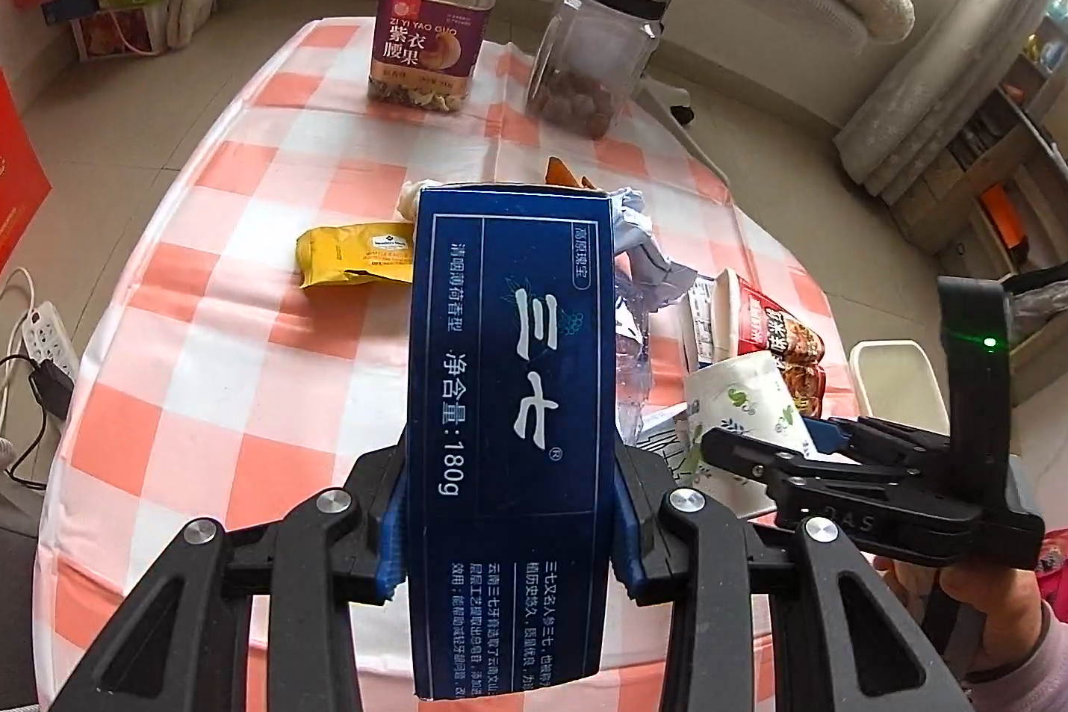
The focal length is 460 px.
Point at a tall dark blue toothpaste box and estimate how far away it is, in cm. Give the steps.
Position in the image: (513, 276)
Opposite edges: (406, 441), (613, 441)
Span in pixels = 613 - 406 = 207 px
True span ~ 4.2 cm
Depth = focal length * true span / span in pixels = 460 * 4.2 / 207 = 9.3 cm
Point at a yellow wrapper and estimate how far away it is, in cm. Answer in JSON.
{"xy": [352, 253], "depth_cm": 27.6}
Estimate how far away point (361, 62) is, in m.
0.414
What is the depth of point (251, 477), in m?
0.207
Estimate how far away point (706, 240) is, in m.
0.399
